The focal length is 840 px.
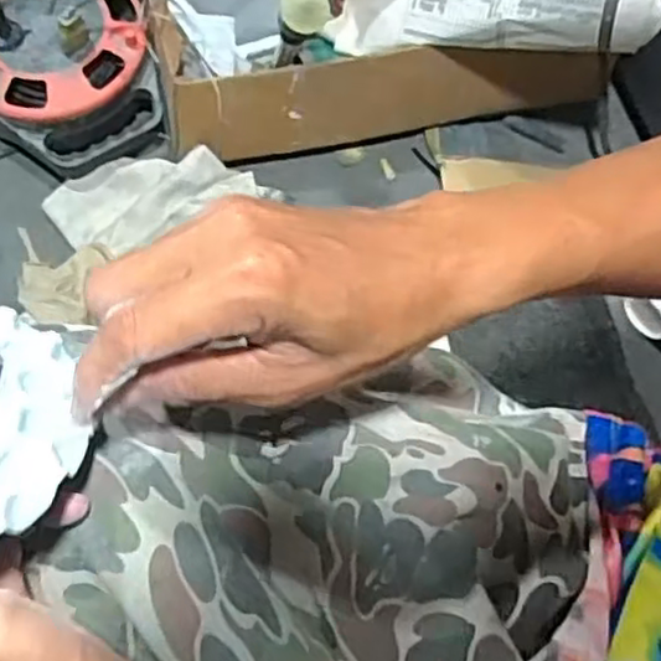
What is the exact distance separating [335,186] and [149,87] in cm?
22.6

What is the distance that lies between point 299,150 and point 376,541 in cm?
59.4

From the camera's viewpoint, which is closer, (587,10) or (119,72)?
(587,10)

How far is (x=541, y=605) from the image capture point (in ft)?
1.35

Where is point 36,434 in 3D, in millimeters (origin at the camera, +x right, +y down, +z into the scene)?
(-110, 39, 301)

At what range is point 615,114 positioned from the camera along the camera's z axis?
3.240 feet

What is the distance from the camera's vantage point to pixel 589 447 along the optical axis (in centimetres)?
46.0

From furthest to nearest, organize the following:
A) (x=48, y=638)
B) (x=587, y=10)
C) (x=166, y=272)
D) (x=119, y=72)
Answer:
(x=119, y=72)
(x=587, y=10)
(x=166, y=272)
(x=48, y=638)

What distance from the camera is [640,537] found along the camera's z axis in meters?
0.43

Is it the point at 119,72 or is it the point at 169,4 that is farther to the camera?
the point at 119,72

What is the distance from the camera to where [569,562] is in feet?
1.37

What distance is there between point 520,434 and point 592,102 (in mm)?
659

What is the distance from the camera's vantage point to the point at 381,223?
323mm

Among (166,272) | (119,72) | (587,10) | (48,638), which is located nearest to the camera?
(48,638)

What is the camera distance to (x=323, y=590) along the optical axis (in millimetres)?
359

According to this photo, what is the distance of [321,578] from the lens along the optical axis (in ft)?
1.18

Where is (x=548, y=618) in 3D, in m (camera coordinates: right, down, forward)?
(0.096, 0.130, 0.410)

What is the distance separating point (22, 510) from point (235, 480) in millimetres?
104

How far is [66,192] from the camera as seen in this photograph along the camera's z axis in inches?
33.00

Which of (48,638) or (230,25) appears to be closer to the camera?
(48,638)

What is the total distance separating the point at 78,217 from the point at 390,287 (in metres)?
0.62

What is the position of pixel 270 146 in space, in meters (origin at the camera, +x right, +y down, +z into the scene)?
(-0.066, -0.194, 0.875)

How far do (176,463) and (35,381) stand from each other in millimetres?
68
